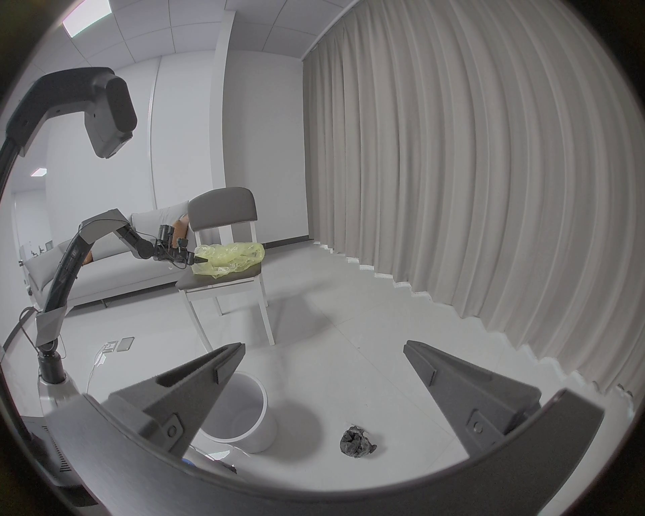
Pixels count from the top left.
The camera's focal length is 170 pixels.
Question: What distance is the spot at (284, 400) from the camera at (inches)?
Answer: About 22.1 inches.

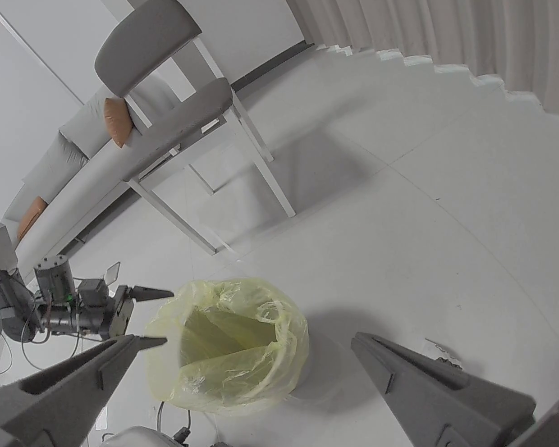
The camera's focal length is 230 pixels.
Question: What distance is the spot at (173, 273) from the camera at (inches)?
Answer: About 34.6 inches.

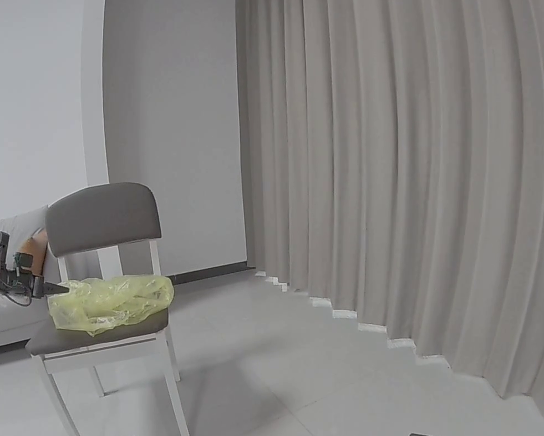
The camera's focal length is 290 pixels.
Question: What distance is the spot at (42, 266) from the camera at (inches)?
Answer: About 48.3 inches.

